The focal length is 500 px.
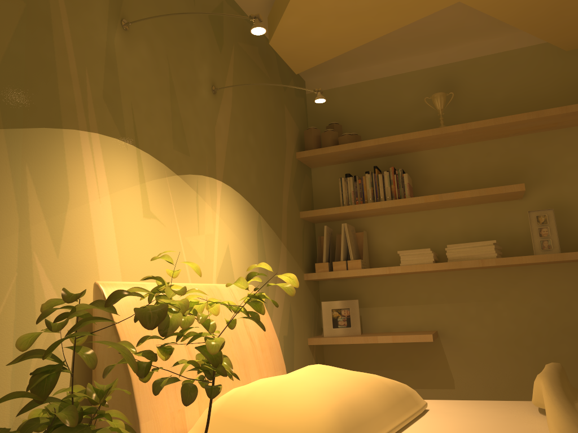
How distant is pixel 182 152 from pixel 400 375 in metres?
2.05

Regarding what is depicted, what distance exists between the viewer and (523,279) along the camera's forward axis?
2.98 meters

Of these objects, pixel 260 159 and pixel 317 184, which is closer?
pixel 260 159

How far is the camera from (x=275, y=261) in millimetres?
2763

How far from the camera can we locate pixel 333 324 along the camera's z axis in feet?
10.3

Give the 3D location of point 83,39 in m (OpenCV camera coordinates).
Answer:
(-0.64, -0.55, 1.55)

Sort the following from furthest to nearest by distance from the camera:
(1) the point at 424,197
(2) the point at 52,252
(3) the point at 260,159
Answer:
(1) the point at 424,197
(3) the point at 260,159
(2) the point at 52,252

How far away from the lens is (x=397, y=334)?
9.79 ft

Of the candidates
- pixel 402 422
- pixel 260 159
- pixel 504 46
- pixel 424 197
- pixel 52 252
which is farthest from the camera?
pixel 504 46

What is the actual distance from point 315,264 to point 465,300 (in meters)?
0.95

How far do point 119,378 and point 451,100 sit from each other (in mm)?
2738

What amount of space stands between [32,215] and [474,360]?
103 inches

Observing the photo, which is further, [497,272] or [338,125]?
[338,125]

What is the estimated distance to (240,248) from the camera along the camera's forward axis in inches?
94.0

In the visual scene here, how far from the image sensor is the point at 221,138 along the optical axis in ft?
7.66

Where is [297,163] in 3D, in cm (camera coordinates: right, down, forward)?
(5, -35, 330)

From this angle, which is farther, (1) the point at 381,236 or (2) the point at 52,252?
(1) the point at 381,236

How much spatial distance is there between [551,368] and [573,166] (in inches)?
64.9

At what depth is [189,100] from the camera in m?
2.11

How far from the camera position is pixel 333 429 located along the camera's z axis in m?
1.28

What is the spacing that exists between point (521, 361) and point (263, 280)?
1.61 metres

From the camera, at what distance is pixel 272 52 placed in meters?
3.11

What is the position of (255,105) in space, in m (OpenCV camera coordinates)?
(-0.18, -0.61, 2.77)
